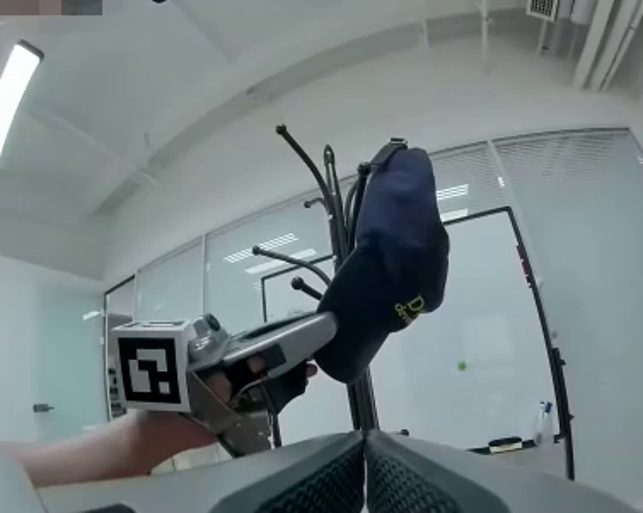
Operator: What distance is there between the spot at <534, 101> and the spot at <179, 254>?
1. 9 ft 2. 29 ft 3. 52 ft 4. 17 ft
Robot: 1.
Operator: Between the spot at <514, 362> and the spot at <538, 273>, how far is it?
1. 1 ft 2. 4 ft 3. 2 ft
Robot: 3.
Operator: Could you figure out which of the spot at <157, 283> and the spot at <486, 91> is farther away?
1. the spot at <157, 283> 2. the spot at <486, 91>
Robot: 1.
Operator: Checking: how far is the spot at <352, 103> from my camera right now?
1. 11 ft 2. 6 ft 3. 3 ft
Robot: 2.
